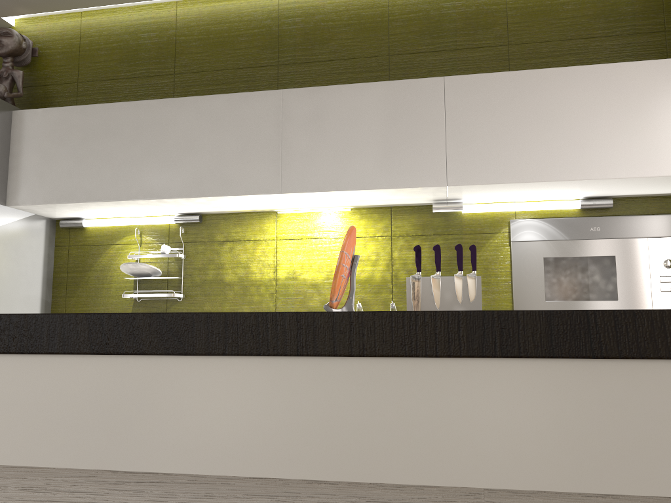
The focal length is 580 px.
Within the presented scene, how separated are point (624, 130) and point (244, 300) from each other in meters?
1.67

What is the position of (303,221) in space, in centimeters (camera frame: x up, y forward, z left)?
(13, 261, 15)

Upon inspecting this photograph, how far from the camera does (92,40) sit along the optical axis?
9.63 feet

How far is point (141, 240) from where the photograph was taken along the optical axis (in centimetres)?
275

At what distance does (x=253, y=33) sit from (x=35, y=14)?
114 centimetres

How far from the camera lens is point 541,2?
2.53 m

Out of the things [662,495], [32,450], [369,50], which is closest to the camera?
[662,495]

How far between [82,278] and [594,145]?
2308 mm

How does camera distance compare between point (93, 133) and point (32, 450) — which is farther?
point (93, 133)

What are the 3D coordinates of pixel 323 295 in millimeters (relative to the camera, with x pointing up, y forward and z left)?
(-191, 2553, 53)

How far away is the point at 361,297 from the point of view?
8.27 feet

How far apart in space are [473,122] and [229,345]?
67.8 inches

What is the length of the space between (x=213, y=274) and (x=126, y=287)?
436 millimetres

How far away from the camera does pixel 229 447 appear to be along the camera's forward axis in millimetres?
700

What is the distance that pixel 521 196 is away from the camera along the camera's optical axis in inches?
92.8

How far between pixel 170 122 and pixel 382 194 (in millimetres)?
933

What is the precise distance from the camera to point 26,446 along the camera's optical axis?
0.75 metres

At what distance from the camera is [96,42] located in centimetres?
293

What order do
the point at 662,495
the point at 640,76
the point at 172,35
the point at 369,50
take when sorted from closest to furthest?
the point at 662,495 → the point at 640,76 → the point at 369,50 → the point at 172,35

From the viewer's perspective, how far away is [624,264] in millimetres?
2327

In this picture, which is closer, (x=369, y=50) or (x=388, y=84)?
(x=388, y=84)

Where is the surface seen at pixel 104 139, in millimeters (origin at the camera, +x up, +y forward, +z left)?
(478, 2470, 982)

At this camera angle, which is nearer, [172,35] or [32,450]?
[32,450]
